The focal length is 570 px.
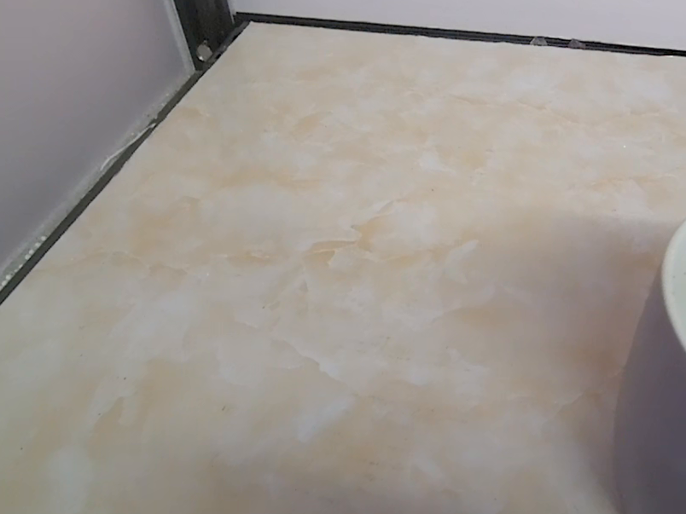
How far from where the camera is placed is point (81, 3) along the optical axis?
0.376 m

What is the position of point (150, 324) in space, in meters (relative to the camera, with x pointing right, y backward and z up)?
(-0.078, -0.255, -0.026)

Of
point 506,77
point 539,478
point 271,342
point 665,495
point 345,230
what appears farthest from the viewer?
point 506,77

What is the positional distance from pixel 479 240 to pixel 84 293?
179 mm

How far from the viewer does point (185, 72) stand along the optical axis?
0.464 metres

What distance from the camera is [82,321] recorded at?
260mm

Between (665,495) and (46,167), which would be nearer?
(665,495)

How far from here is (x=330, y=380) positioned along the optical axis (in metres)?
0.225

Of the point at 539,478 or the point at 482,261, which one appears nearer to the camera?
the point at 539,478

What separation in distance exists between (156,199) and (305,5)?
23.0cm

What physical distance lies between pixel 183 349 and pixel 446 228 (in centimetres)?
12.8

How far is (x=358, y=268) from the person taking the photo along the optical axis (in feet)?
0.861

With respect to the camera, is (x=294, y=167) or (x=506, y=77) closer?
(x=294, y=167)

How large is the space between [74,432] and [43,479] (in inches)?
0.67

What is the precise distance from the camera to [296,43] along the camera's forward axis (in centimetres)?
41.5

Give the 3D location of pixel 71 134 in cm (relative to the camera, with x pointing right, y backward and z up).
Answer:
(-16.3, -38.0, 7.1)

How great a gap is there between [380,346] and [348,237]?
6.3 centimetres

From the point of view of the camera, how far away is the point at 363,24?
45.0cm

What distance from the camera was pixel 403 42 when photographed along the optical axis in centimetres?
40.7

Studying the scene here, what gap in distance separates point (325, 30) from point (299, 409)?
0.294m

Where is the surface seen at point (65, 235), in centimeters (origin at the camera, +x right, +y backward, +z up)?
(-13.1, -29.9, 1.0)

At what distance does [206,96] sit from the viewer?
0.378 m

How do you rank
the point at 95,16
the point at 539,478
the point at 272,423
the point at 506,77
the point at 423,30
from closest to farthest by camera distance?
the point at 539,478 → the point at 272,423 → the point at 506,77 → the point at 95,16 → the point at 423,30
